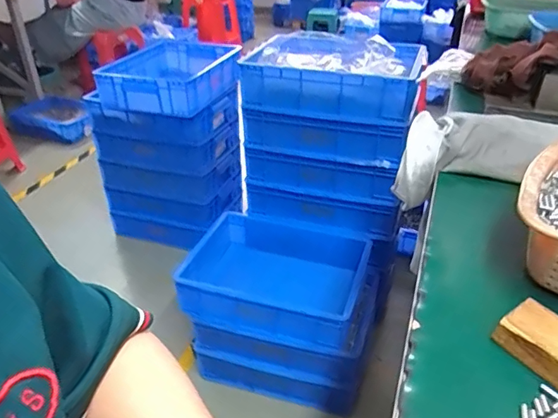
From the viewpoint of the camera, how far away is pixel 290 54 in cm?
122.5

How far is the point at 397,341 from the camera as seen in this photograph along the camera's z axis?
1308mm

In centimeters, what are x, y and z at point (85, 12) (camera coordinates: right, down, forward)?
(-96.0, -97.8, 246.2)

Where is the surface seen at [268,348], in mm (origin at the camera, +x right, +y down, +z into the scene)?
(-24, 318, 1112)

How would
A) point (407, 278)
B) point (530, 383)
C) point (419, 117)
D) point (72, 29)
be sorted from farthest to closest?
1. point (72, 29)
2. point (407, 278)
3. point (419, 117)
4. point (530, 383)

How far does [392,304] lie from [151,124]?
88.6 centimetres

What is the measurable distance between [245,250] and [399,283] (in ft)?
1.54

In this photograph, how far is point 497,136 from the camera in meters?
0.60

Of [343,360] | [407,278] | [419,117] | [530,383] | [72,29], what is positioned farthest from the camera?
[72,29]

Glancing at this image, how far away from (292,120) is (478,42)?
1.912 feet

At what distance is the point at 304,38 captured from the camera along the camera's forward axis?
1298mm

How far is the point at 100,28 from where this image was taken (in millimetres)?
2461

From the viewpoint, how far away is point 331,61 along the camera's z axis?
119.9 centimetres

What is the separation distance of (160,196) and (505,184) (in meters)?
1.19

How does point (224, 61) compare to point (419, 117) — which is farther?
point (224, 61)

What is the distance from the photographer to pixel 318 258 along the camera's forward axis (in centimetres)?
129.0

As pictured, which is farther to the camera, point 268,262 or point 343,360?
point 268,262

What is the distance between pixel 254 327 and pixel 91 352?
830 mm

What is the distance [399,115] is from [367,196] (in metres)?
0.22

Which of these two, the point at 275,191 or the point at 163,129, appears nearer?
the point at 275,191

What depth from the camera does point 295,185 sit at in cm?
123.9

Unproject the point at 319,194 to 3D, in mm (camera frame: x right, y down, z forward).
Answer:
(102, -36, 1225)

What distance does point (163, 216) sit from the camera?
1.62 m
